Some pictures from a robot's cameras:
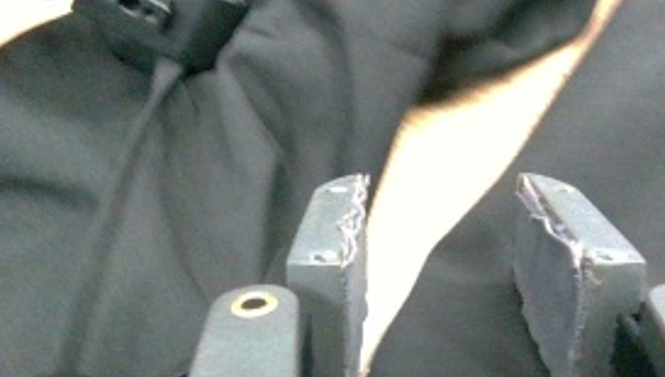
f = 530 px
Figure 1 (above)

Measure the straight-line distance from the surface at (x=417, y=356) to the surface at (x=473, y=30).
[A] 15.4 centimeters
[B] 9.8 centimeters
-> [B]
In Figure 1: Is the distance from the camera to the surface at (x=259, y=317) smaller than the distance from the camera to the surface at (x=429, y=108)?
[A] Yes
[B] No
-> [A]
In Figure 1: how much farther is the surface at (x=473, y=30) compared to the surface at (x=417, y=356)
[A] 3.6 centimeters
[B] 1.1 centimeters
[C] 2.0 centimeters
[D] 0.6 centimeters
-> [A]
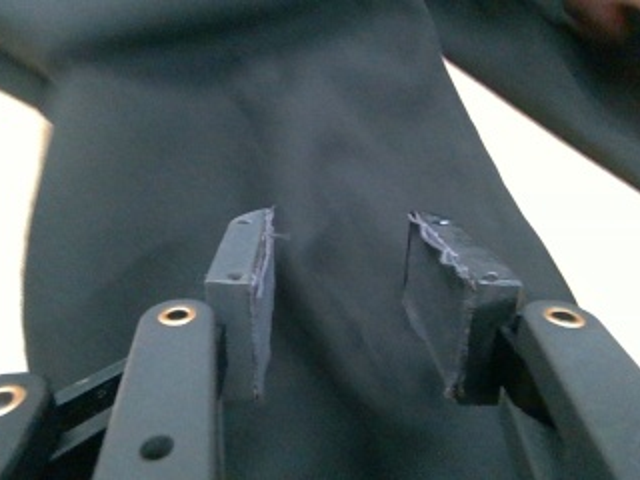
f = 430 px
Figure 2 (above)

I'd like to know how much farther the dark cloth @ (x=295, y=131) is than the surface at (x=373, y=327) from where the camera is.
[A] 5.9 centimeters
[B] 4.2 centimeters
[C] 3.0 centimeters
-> [C]
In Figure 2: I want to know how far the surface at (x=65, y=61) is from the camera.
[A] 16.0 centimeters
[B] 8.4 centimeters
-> [A]
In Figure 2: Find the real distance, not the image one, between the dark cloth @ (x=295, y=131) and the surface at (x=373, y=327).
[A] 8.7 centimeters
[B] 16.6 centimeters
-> [A]
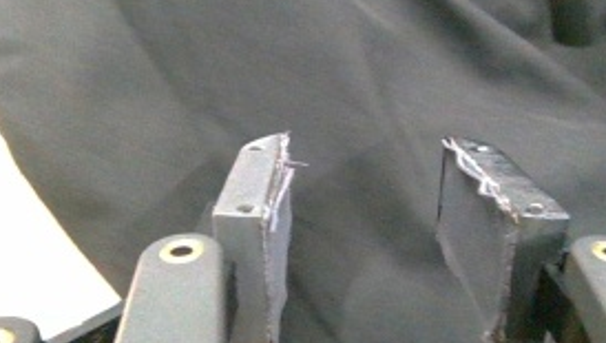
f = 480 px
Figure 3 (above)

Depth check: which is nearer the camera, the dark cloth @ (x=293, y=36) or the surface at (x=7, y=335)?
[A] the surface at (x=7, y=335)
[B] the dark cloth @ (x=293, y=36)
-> [A]
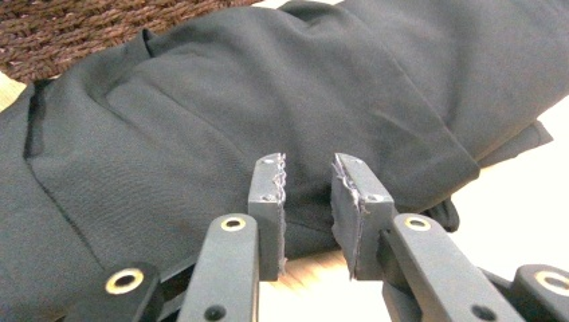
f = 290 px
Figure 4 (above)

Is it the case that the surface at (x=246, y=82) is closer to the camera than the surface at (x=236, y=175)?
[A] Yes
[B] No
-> [B]
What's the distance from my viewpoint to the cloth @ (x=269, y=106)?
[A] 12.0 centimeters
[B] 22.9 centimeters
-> [A]
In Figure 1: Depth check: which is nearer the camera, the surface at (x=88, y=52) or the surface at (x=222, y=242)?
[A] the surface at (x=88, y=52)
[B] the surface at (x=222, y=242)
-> [B]
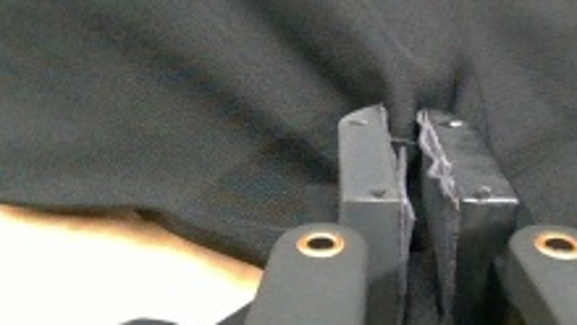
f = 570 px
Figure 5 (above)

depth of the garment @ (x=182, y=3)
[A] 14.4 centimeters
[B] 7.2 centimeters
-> [A]
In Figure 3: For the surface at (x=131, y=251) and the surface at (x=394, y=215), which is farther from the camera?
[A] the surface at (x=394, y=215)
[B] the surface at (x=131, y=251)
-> [A]
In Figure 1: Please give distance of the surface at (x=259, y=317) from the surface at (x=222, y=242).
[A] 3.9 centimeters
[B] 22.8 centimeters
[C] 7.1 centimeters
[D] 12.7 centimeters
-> [C]
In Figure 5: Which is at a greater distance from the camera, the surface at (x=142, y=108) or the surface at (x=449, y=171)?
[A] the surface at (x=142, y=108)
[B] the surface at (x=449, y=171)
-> [A]
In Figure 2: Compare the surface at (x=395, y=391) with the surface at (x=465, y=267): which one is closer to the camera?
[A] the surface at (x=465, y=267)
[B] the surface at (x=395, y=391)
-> [A]
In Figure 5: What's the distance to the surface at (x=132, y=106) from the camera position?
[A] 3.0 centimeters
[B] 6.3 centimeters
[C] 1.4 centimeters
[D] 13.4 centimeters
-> [D]
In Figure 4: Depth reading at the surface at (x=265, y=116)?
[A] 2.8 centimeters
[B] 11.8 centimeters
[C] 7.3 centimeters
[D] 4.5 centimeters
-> [B]
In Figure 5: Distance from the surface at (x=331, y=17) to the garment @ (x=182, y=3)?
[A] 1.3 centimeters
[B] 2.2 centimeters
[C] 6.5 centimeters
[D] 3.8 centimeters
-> [D]
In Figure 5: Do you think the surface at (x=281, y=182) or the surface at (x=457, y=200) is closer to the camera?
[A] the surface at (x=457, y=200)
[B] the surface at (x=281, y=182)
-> [A]
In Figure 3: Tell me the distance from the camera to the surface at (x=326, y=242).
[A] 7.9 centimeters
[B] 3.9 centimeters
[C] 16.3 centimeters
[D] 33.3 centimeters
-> [C]
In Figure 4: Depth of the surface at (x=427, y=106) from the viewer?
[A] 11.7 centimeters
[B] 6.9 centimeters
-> [A]
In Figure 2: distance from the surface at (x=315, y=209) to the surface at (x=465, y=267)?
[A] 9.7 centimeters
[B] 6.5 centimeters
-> [A]
